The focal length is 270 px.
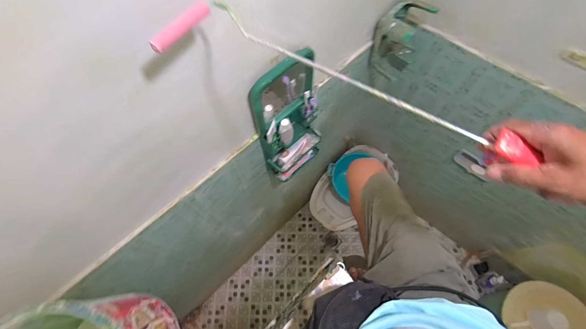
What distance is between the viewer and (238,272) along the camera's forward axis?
221.3 cm

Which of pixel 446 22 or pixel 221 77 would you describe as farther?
pixel 446 22

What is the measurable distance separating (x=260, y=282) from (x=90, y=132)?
1901 mm

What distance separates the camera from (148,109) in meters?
0.617

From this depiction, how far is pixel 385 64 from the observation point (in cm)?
149.1

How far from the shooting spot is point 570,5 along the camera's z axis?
2.769 feet

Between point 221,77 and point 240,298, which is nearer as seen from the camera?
point 221,77

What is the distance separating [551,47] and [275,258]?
203.9 cm

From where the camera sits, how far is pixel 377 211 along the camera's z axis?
0.548 m

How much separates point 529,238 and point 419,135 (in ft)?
2.959

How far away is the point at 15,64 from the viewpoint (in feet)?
1.434

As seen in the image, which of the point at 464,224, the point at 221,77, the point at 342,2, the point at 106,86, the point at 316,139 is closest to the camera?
the point at 106,86

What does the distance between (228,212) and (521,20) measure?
54.67 inches

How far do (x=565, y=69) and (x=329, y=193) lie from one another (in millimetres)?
1445

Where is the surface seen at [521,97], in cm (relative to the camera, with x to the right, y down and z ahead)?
(95.1, -27.9, 113.3)

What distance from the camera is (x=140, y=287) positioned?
3.342 ft

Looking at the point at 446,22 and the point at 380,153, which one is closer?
the point at 446,22

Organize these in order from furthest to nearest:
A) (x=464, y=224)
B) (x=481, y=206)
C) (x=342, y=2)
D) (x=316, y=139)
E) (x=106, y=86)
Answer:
1. (x=464, y=224)
2. (x=481, y=206)
3. (x=316, y=139)
4. (x=342, y=2)
5. (x=106, y=86)

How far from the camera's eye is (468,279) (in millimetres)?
2087

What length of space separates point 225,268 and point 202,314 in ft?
1.274

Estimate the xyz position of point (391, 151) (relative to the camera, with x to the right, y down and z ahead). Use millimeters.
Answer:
(753, -97, 2065)

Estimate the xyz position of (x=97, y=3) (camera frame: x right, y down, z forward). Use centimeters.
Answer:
(-34.9, -28.8, 48.1)

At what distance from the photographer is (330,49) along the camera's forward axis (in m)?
0.964
